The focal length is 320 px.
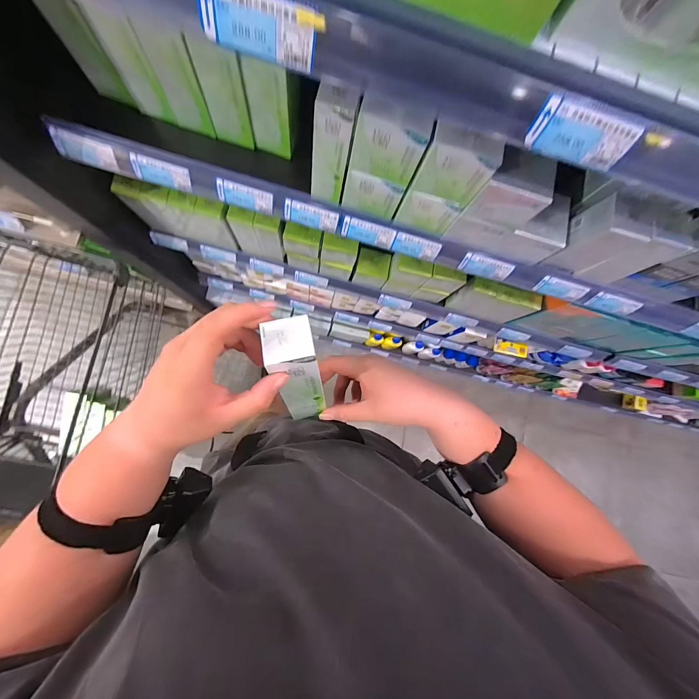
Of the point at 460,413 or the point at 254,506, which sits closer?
the point at 254,506

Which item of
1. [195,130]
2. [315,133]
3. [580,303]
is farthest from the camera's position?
[580,303]

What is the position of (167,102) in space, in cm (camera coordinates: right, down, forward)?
(-23.8, -32.3, 41.2)

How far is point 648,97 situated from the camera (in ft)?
0.816

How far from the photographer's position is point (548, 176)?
0.354 m

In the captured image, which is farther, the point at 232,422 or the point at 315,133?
the point at 315,133

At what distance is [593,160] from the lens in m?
0.268

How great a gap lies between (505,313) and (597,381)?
733 mm

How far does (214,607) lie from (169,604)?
0.118 feet

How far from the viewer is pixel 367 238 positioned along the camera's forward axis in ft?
1.617

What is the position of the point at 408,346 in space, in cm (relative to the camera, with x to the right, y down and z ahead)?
(24.5, -1.2, 129.8)

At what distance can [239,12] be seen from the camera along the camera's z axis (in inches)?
8.83

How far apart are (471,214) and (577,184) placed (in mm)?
190

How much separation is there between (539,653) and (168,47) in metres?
0.606

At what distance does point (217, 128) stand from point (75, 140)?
0.658 feet

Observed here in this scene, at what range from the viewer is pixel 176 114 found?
0.425 meters

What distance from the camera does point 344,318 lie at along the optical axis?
1.101m

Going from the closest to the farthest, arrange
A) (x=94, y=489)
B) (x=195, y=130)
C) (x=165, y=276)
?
(x=94, y=489)
(x=195, y=130)
(x=165, y=276)

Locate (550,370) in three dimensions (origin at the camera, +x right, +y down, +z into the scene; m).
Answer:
(0.735, 0.076, 1.154)

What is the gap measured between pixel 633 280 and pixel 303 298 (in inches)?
30.65

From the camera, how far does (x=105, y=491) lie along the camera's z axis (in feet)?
0.838

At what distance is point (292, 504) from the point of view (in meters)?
0.298
